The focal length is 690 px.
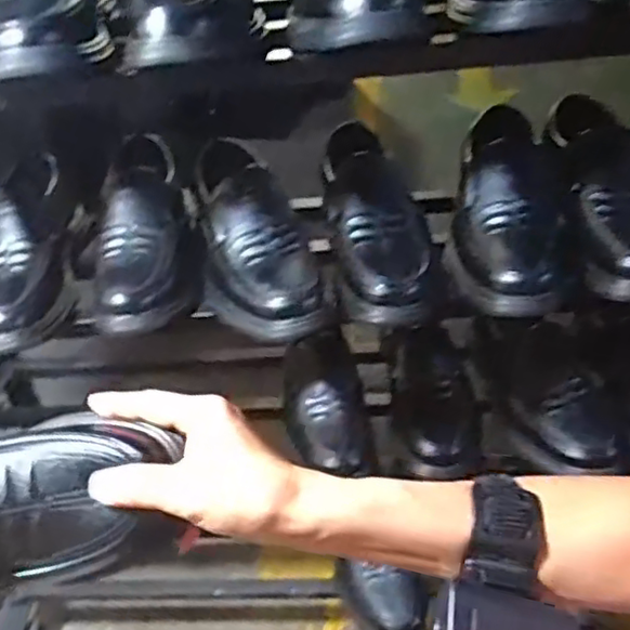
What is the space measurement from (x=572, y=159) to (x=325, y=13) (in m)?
0.32

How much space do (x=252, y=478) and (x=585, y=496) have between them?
179 millimetres

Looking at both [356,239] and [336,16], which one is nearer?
[336,16]

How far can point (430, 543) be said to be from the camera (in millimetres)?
363

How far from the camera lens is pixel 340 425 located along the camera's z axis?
28.80 inches

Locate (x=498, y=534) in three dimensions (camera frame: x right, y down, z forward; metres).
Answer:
(0.096, 0.114, 0.361)

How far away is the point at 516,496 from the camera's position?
1.226 feet

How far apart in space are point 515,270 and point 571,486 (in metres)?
0.23

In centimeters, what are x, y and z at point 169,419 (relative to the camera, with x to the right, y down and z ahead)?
(-8.1, 5.8, 37.8)

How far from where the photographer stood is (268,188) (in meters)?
0.62

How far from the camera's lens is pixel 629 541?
362mm

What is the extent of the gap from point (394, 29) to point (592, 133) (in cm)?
30.1

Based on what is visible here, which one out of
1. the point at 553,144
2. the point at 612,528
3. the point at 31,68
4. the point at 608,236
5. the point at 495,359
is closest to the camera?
the point at 612,528

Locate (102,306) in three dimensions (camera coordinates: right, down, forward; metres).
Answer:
(-0.185, -0.007, 0.594)

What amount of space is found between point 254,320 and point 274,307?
23 mm

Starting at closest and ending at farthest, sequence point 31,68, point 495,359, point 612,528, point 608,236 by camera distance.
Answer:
point 612,528, point 31,68, point 608,236, point 495,359

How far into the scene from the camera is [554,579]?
1.202ft

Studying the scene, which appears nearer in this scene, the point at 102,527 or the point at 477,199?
the point at 102,527

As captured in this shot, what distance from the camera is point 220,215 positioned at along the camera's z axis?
2.087 ft

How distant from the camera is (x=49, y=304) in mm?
621

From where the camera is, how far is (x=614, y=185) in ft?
2.16

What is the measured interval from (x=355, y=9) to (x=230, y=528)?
321 mm
